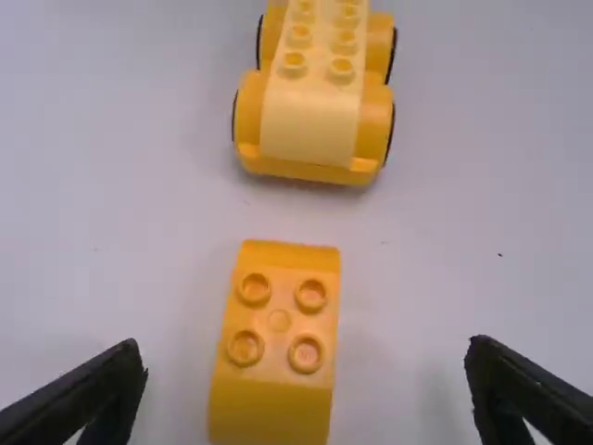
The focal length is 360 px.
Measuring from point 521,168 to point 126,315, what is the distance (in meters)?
0.167

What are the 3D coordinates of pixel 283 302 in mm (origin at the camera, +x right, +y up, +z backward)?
(-6, -21, -100)

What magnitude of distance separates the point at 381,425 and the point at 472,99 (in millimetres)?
151

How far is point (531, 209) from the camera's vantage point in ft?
0.477

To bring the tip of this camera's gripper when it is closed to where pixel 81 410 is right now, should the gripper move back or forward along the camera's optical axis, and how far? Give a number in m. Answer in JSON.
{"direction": "back", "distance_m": 0.026}

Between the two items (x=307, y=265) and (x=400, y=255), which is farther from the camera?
(x=400, y=255)

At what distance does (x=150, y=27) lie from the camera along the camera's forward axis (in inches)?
7.66

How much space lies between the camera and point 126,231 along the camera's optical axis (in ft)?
0.442

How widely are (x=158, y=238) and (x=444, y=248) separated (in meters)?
0.106

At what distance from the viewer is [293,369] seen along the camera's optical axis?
0.301 ft

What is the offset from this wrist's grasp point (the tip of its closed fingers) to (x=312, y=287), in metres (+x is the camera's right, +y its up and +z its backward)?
(0.002, 0.017, -0.009)

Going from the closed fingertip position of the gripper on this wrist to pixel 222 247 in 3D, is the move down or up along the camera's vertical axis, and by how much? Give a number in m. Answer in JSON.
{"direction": "up", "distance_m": 0.027}

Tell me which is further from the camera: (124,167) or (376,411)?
(124,167)

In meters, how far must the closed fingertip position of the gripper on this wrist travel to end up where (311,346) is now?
0.003

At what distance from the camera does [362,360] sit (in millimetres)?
115

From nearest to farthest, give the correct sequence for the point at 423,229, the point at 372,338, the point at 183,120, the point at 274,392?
the point at 274,392 → the point at 372,338 → the point at 423,229 → the point at 183,120

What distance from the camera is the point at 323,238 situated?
136 mm

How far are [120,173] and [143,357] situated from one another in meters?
0.075

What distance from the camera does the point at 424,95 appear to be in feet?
0.576

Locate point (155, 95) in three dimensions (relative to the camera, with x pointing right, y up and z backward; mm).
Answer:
(-70, 61, -170)

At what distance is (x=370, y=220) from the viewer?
14.0 cm

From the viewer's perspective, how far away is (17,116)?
161 millimetres

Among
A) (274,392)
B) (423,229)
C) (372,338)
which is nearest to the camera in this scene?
(274,392)

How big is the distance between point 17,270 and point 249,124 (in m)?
0.096

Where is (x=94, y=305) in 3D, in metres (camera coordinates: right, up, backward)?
(-0.071, -0.027, -0.121)

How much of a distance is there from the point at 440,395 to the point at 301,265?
0.059 meters

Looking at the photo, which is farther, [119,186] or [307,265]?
[119,186]
